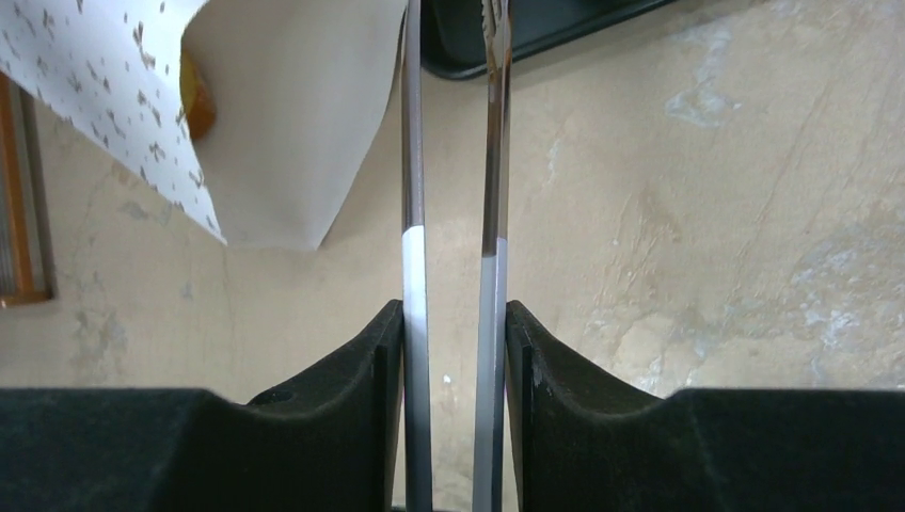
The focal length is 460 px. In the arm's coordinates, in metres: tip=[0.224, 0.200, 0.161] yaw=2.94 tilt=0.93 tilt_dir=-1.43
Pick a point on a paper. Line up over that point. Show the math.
Paper: pixel (294, 58)
Where the gripper would land: (557, 278)
Gap right in the image ~ -0.193 m
Gap up in the image ~ 0.160 m
Image right, in the arm's axes = (cos(yaw), sin(yaw)) = (cos(2.94), sin(2.94)) = (-0.980, 0.200)
Image up, in the arm's axes = (-sin(yaw), cos(yaw)) = (-0.200, -0.980)
Move = gap right * image right + gap up * image up = -0.193 * (-0.980, 0.200) + 0.160 * (-0.200, -0.980) = (0.157, -0.195) m
Goal = tip + move = (0.224, 0.200) + (0.157, -0.195) = (0.381, 0.005) m
Length of the move = sqrt(0.157**2 + (-0.195)**2) = 0.250 m
Lined up before the move (within 0.02 m)? 0.250 >= 0.02, so no
